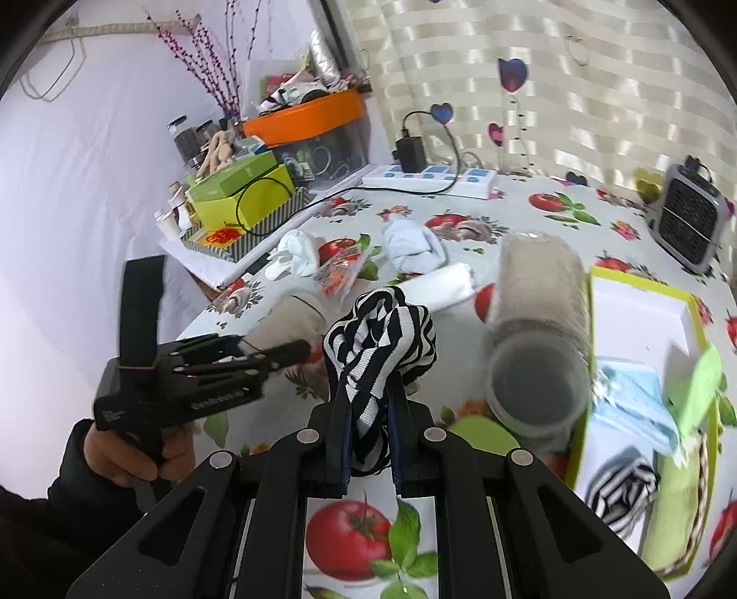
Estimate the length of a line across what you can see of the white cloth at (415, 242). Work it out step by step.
Physical span ≈ 5.6 cm
Opposite edges: (402, 271), (423, 226)
Span in the image = √((423 - 402)² + (271 - 226)²) = 50 px
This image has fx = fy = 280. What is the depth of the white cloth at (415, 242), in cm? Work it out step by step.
Distance = focal length × physical span / span in the image = 280 × 5.6 / 50 = 31.4 cm
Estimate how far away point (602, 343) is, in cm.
19.2
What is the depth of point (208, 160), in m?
0.716
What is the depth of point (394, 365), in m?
0.106
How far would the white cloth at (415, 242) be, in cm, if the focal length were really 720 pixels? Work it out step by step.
Distance = focal length × physical span / span in the image = 720 × 5.6 / 50 = 80.6 cm
